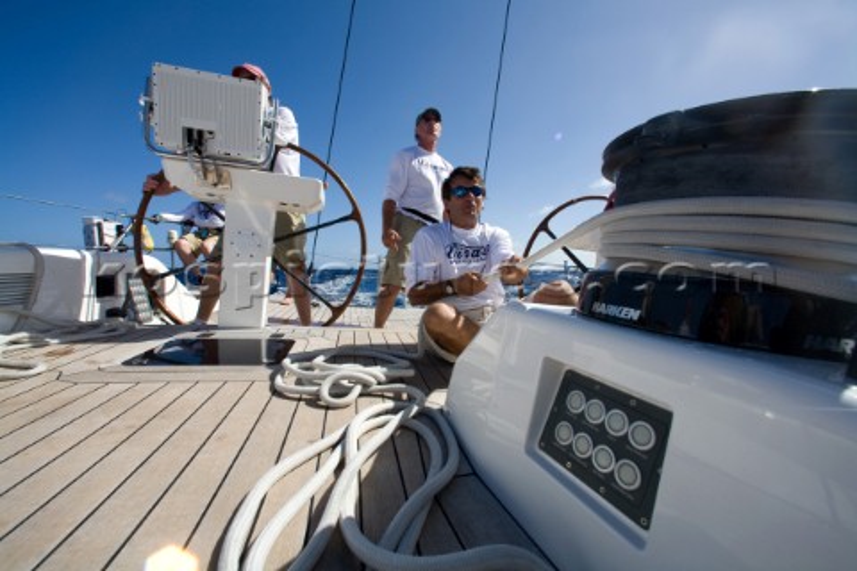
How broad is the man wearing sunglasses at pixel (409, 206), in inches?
roughly 16.7 inches

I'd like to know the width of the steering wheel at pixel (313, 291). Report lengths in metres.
I'd say 1.493 metres.

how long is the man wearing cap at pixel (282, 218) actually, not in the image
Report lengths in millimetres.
That's around 1771 millimetres.

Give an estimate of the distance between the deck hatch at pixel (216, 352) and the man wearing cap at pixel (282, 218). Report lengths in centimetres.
My estimate is 123.5 centimetres.

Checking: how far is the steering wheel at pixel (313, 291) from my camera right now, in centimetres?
That's 312.9 centimetres.

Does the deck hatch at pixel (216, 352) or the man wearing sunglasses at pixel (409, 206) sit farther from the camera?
The more distant is the man wearing sunglasses.

